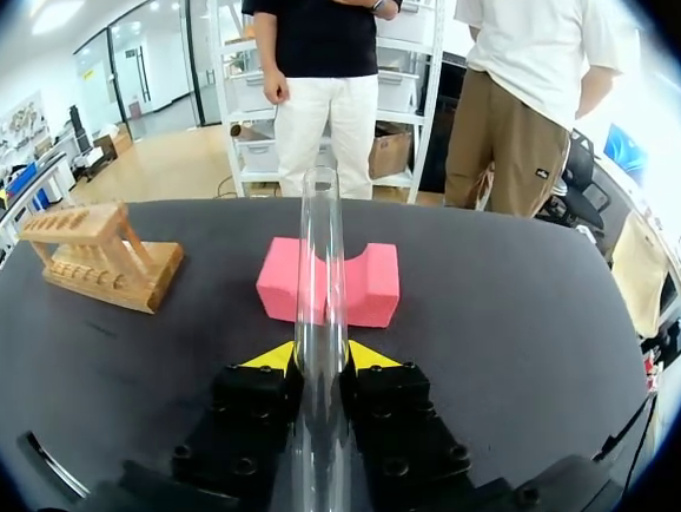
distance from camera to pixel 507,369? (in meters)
About 0.140 m

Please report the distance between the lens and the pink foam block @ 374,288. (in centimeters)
About 13.9 cm

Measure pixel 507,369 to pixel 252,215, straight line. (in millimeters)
About 267 mm

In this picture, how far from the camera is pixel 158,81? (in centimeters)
About 242.0 cm

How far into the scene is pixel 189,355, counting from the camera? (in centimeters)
About 13.7 cm

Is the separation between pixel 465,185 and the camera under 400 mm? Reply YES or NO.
NO

